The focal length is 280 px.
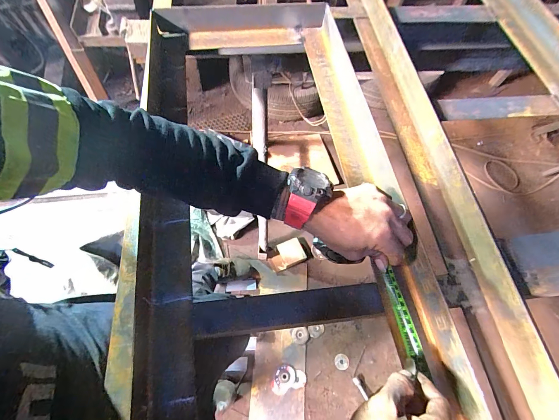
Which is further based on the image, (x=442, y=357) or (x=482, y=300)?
(x=482, y=300)

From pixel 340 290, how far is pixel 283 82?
5.235 feet

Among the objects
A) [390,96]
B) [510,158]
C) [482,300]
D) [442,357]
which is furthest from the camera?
[510,158]

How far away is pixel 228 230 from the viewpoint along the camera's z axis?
4.632ft

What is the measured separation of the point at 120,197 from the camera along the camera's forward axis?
4.899 ft

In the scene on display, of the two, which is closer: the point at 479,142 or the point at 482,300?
the point at 482,300

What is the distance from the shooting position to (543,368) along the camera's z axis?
0.954 feet

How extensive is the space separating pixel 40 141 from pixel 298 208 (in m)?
0.237

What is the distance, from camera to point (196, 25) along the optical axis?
0.551 metres

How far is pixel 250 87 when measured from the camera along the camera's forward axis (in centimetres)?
172.8

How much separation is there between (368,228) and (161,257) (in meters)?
0.250

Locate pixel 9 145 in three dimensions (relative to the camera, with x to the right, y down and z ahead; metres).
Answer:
(-0.207, -0.049, 0.214)

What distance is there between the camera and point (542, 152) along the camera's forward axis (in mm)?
1932

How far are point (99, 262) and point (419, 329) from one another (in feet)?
3.653

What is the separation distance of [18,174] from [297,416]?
1.255 metres

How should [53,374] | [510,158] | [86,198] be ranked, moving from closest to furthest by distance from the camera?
1. [53,374]
2. [86,198]
3. [510,158]

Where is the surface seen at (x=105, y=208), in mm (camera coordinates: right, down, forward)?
(-921, -8, 1479)

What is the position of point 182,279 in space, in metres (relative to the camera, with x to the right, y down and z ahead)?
(-0.120, 0.085, 0.345)

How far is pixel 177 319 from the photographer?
1.082 ft

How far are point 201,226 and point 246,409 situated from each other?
2.695ft

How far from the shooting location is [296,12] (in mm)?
556

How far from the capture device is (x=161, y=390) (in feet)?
0.965

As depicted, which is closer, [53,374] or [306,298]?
[53,374]
